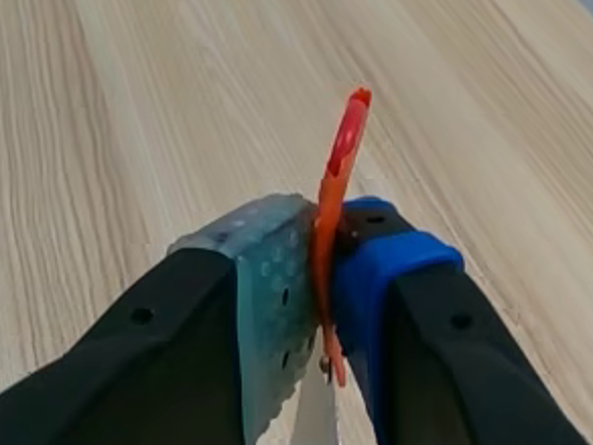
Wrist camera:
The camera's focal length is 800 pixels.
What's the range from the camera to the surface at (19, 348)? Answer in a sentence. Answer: The surface at (19, 348) appears at a camera distance of 43 cm.
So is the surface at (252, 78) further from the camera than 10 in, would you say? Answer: yes
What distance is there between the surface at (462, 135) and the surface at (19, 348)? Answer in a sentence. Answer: The surface at (19, 348) lies at a distance from the surface at (462, 135) of about 30 cm.
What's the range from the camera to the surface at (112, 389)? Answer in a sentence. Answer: Seen from the camera, the surface at (112, 389) lies at a depth of 8 cm.
